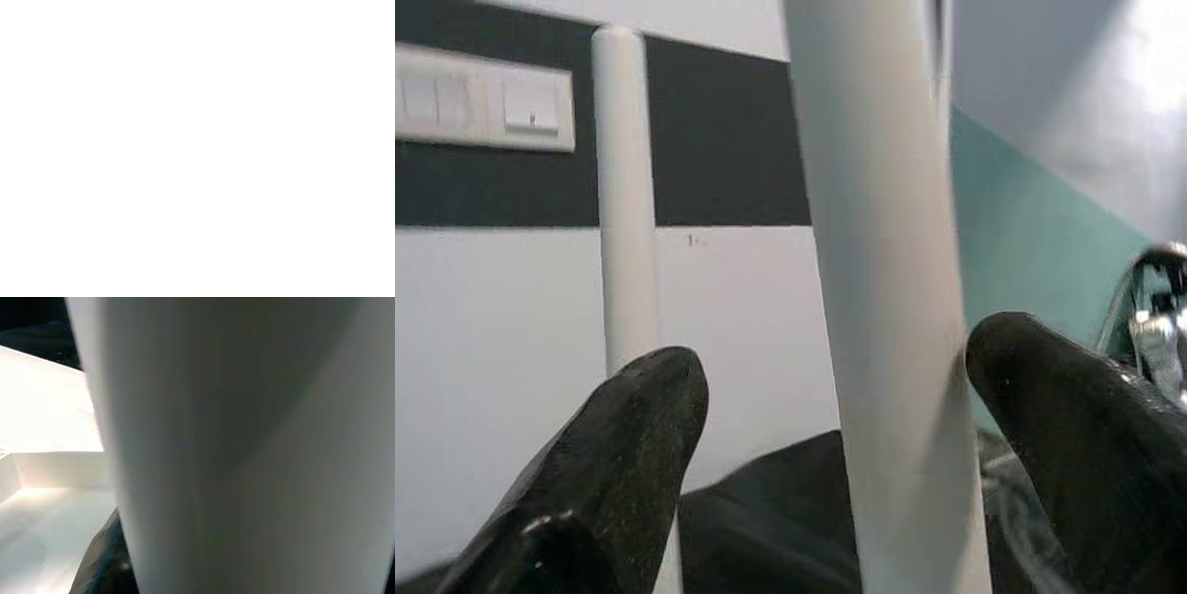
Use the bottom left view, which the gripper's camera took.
<question>How far away does the leg at pixel (255,396) sit from the point where this was shot?
a: 1.0 centimetres b: 2.1 centimetres c: 4.4 centimetres</question>
<answer>c: 4.4 centimetres</answer>
<question>Any idea how far the spot at (367,420) is from the leg at pixel (255,396)?
a: 1.8 centimetres b: 0.8 centimetres</question>
<answer>a: 1.8 centimetres</answer>
<question>I want to know how far the spot at (367,420) is from the camera.
a: 3.0 centimetres b: 1.8 centimetres c: 4.8 centimetres</question>
<answer>c: 4.8 centimetres</answer>
<question>For this image, determine the depth of the spot at (315,407).
a: 3.0 centimetres b: 4.5 centimetres</question>
<answer>b: 4.5 centimetres</answer>
<question>How far into the scene is the spot at (131,590), counting from the camera?
a: 2.9 centimetres b: 6.3 centimetres</question>
<answer>b: 6.3 centimetres</answer>
